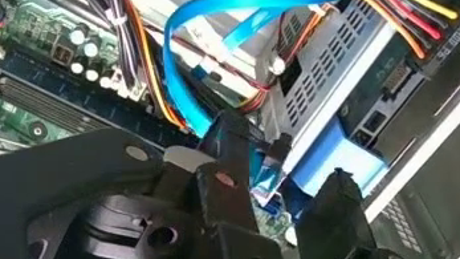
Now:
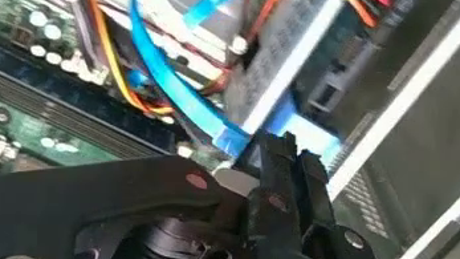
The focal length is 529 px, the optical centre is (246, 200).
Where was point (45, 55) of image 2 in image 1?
[83, 72]
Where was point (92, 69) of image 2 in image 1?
[130, 87]
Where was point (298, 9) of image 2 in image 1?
[344, 38]
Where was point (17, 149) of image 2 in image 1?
hidden
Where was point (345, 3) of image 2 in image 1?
[395, 35]
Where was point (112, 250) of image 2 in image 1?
on the gripper
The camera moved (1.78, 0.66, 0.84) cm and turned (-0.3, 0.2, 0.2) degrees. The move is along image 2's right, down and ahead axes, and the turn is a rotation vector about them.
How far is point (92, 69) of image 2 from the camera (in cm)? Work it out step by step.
In image 1: (130, 87)
Lens distortion: small
With the camera's turn undone = (130, 87) rotated by (0.3, -0.2, -0.2) degrees = (128, 84)
Shift in x = 128 - 92 = 36 px
Pixels from centre = 128 - 246 = -118 px
Depth = (focal length × move right - pixels from centre × move ahead) / shift = (529 × 1.78 - (-118) × 0.84) / 36 = (941.62 - (-99.12)) / 36 = 1040.74 / 36 = 28.9 cm
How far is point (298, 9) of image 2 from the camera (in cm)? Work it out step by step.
In image 1: (344, 38)
Lens distortion: small
With the camera's turn undone = (344, 38) rotated by (0.3, -0.2, -0.2) degrees = (342, 35)
Shift in x = 342 - 298 = 44 px
Pixels from centre = 342 - 246 = 96 px
Depth = (focal length × move right - pixels from centre × move ahead) / shift = (529 × 1.78 - 96 × 0.84) / 44 = (941.62 - 80.64) / 44 = 860.98 / 44 = 19.6 cm
